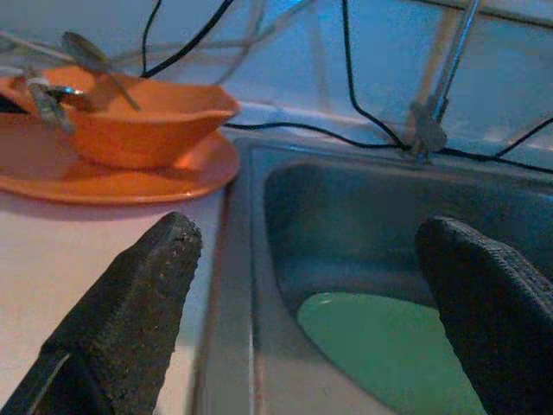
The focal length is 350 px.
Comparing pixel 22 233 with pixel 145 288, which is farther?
pixel 22 233

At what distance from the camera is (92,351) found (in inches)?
2.18

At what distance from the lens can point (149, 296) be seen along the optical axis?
0.070 m

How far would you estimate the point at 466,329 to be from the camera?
0.255 ft

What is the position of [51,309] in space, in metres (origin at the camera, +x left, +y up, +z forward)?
(0.101, -0.043, 0.155)

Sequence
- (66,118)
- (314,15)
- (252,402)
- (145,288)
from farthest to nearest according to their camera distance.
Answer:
(314,15)
(66,118)
(252,402)
(145,288)

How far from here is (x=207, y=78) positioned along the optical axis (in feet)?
1.496

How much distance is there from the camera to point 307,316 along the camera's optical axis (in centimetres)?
40.9

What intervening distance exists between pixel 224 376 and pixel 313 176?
0.308 m

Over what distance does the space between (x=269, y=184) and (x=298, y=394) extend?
24.5cm

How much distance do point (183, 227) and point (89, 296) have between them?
3.1cm

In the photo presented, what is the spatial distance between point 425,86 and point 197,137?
1.208ft

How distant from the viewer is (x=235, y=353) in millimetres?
152

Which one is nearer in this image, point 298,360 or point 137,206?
point 298,360

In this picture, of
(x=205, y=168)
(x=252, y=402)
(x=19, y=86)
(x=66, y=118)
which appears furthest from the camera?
(x=205, y=168)

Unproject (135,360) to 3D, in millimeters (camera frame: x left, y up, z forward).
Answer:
(26, -27, 64)

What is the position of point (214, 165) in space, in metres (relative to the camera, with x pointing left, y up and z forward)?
(0.056, 0.041, 0.308)

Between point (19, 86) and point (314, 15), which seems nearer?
point (19, 86)

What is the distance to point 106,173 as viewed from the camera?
0.847ft

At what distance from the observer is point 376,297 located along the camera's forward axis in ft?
1.520

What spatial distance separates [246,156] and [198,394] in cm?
27.9

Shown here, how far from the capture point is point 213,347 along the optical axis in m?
0.152
